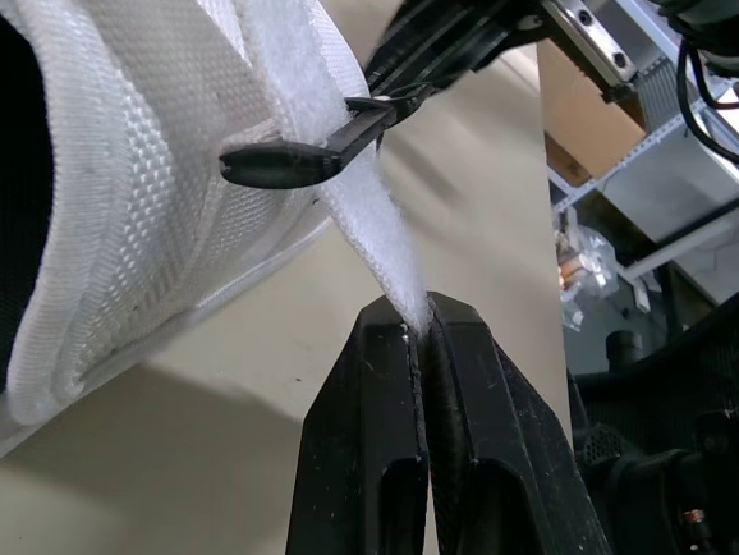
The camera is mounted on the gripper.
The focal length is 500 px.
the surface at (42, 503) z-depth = 8 centimeters.
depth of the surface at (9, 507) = 8 centimeters.
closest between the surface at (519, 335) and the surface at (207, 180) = The surface at (207, 180).
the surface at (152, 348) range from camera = 10 centimeters.
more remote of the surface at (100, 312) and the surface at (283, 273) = The surface at (283, 273).
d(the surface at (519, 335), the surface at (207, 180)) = 14 centimeters.
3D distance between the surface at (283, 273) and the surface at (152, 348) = 4 centimeters.
